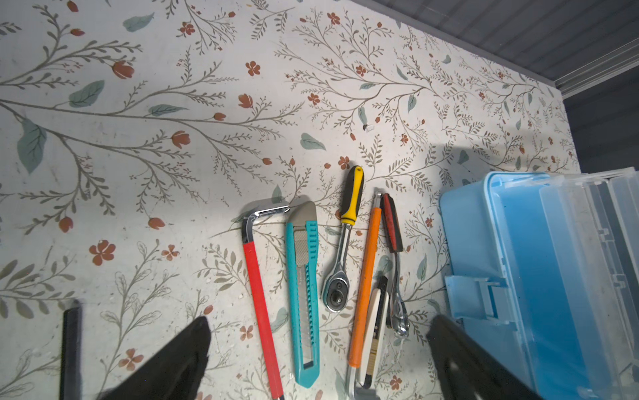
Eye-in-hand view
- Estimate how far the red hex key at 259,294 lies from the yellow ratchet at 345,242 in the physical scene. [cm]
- roughly 9.9 cm
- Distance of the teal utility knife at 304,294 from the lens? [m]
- roughly 0.221 m
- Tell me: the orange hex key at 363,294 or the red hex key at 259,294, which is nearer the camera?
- the red hex key
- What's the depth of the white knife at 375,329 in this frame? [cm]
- roughly 24.1 cm
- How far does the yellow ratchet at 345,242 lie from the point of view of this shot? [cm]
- roughly 24.3 cm
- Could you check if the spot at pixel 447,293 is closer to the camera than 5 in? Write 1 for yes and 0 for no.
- 0
